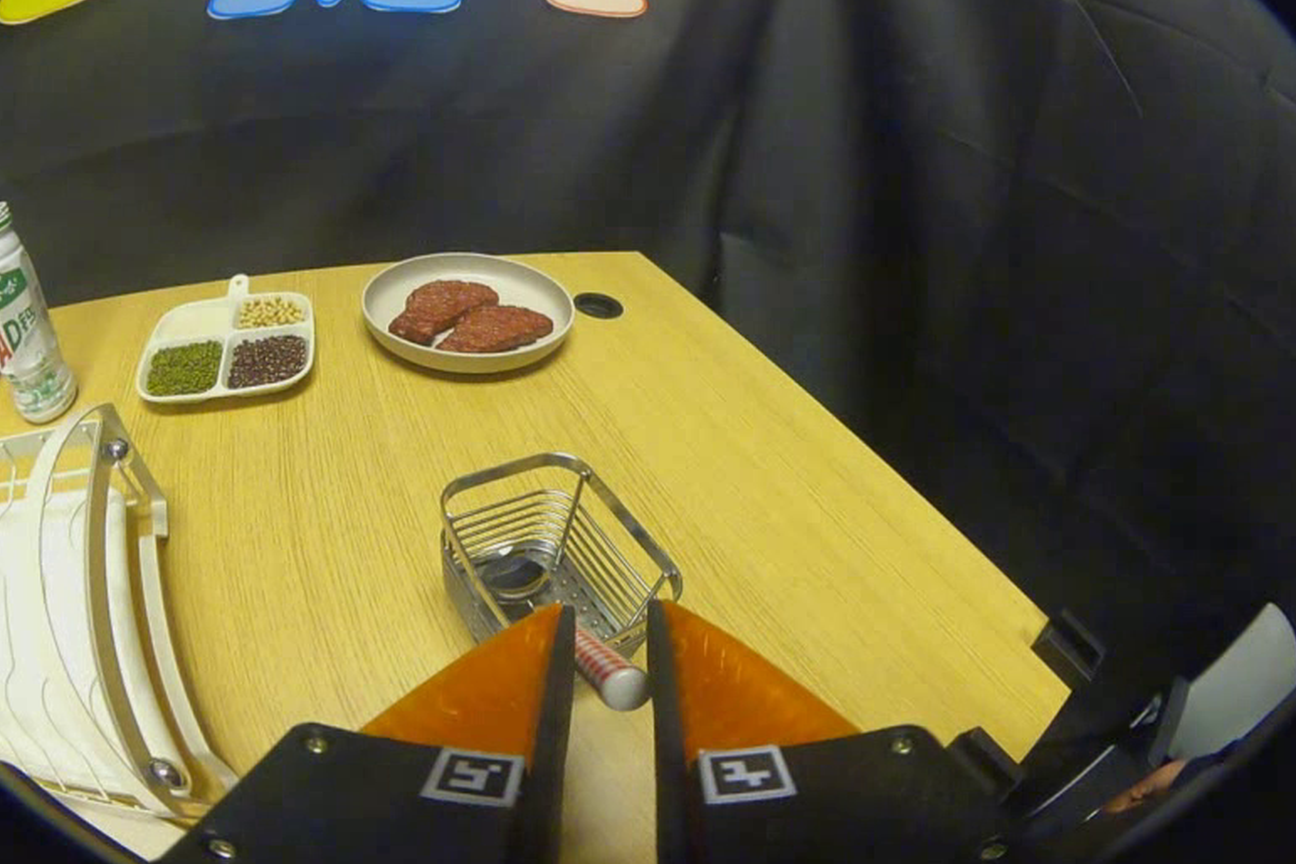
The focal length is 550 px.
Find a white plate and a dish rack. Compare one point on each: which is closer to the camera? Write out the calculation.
White plate: at (526, 288), depth ≈ 56.8 cm
Dish rack: at (496, 562), depth ≈ 25.7 cm
Compare the depths: 25.7 < 56.8
Answer: dish rack
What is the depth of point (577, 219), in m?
0.85
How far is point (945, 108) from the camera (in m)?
0.59
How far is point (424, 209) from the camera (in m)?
0.71
